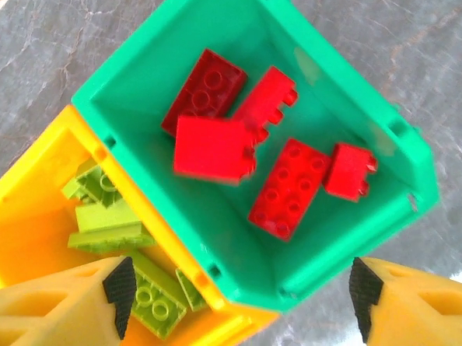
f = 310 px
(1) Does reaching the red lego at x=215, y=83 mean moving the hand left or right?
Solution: The red lego at x=215, y=83 is positioned to the gripper's left.
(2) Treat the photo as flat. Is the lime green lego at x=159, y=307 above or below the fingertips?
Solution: The lime green lego at x=159, y=307 appears below the fingertips in the photo.
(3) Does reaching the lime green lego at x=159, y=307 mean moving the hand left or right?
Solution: The lime green lego at x=159, y=307 is positioned to the gripper's left.
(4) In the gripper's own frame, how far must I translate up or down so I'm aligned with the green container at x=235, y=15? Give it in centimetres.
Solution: The up/down offset of the green container at x=235, y=15 from the tool axis, in gripper coordinates, is 6.9 cm up.
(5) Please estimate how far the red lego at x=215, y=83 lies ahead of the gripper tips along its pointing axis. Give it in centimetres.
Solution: Projected onto the approach axis, the distance from the fingertips to the red lego at x=215, y=83 comes to 13.9 cm.
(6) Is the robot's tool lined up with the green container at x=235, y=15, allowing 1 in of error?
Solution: No.
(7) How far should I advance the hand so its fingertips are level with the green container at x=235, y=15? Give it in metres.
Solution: The gripper's remaining advance to be level with the green container at x=235, y=15 is 0.131 m.
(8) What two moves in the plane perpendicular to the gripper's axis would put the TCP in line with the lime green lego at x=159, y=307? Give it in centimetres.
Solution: To center the lime green lego at x=159, y=307 on the tool axis, the gripper moves 6.3 cm left and 13.0 cm down.
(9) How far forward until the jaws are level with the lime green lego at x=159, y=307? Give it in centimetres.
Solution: In the pointing direction, the distance still to close between the jaws and the lime green lego at x=159, y=307 is 8.7 cm.
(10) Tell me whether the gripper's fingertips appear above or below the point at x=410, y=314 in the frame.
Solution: The gripper's fingertips appear above the point at x=410, y=314 in the frame.
